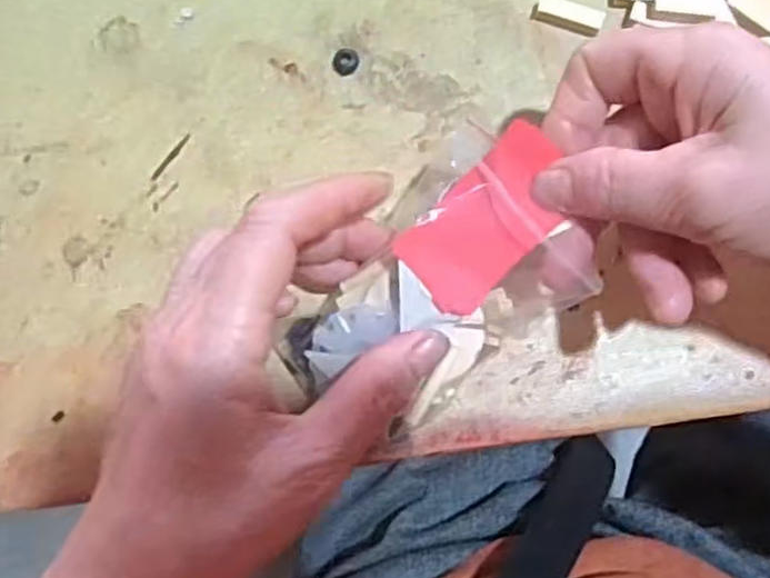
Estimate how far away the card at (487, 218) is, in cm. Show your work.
Edge pixels: (423, 287), (560, 150)
Real size ≈ 6.3 cm
Size in the image = sqrt((560 - 423)^2 + (287 - 150)^2) = 194 px
Focal length ≈ 800 px
Depth = focal length * real size / size in the image = 800 * 6.3 / 194 = 26.0 cm
